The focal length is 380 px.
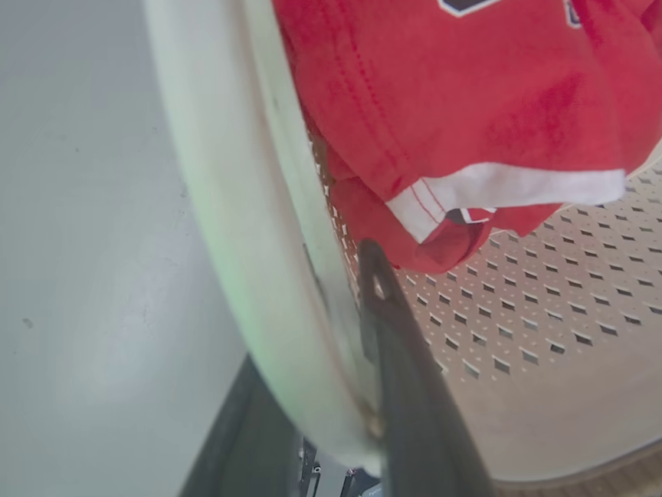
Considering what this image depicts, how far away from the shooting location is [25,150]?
418 mm

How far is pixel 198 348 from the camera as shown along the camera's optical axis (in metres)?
0.522

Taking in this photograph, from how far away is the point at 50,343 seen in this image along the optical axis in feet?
1.604

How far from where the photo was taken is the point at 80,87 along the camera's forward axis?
0.406 metres

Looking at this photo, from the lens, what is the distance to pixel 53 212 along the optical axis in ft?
1.456

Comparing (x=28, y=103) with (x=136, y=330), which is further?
(x=136, y=330)

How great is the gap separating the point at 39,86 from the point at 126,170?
4.81 inches

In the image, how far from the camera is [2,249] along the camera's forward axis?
0.449 meters

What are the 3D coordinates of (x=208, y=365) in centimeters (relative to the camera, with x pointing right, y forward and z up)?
(-16.9, 53.2, -16.0)

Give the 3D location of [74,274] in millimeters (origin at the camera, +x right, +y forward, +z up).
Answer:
(-313, 469, -31)

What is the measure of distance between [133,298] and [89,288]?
0.053 metres

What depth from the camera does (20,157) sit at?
0.419m

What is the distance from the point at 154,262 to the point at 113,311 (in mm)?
84

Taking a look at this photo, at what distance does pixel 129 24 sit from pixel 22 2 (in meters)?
0.107

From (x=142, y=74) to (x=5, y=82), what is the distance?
5.60 inches

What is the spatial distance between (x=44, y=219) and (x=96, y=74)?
18.0 cm

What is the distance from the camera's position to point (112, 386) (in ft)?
1.683

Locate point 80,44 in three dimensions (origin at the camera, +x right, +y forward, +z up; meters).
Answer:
(-0.268, 0.391, 0.219)

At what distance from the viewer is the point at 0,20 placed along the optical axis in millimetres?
373
